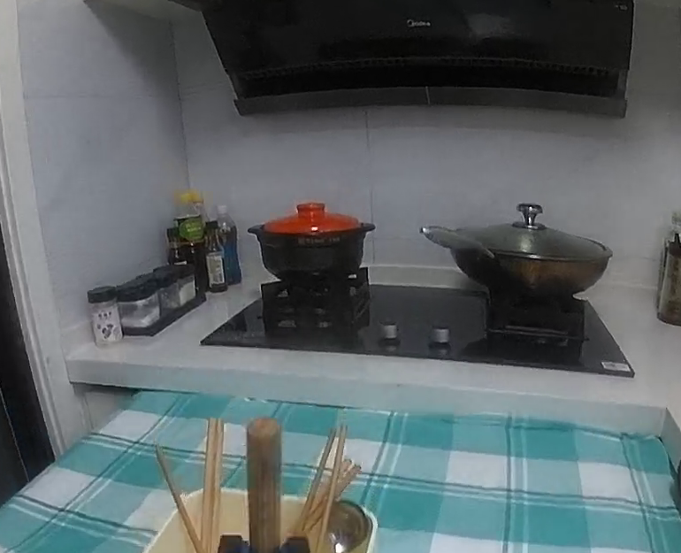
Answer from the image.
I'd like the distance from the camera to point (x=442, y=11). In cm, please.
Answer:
98.8
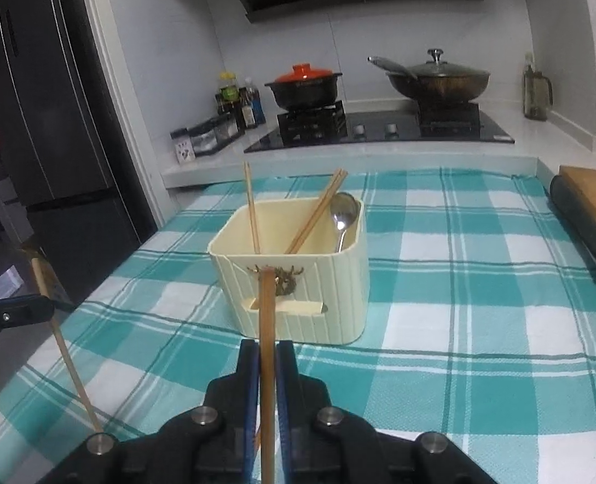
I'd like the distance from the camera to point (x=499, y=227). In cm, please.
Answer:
50.0
